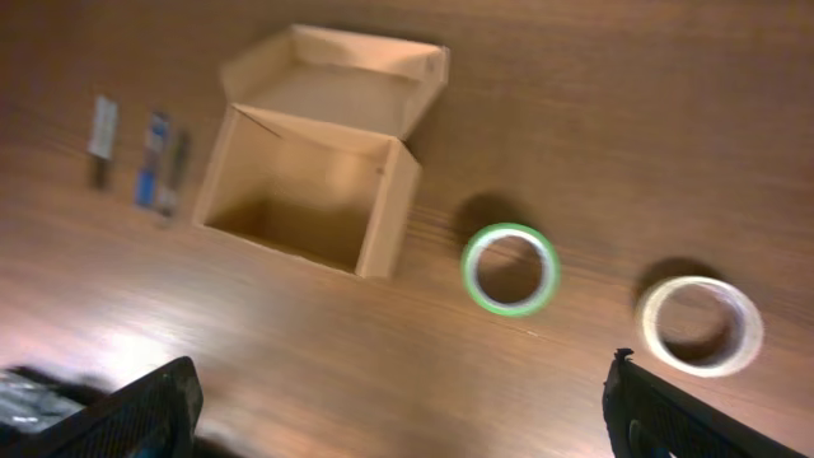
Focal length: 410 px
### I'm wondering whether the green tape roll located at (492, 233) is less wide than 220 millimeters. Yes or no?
yes

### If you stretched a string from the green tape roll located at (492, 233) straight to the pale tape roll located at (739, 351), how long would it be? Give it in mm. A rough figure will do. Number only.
245

